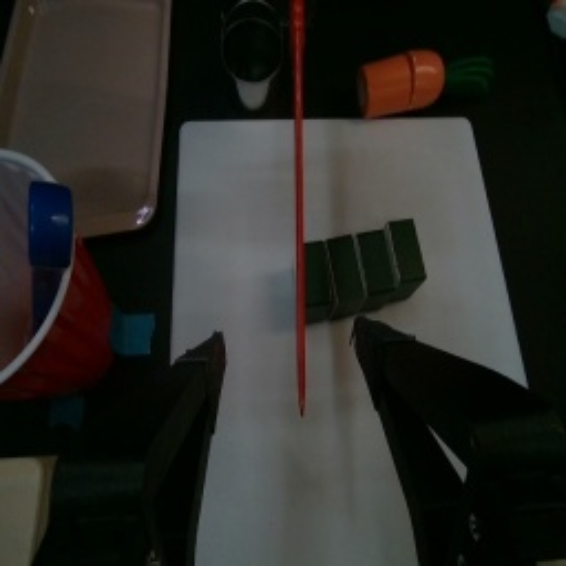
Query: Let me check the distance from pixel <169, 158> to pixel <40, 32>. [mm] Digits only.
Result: 199
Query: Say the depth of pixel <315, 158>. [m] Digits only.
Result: 0.348
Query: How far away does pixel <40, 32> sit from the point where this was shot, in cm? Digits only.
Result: 38.2
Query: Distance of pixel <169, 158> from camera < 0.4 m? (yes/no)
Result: yes
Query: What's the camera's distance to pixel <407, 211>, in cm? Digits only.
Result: 33.8
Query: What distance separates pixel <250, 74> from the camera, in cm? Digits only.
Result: 36.7
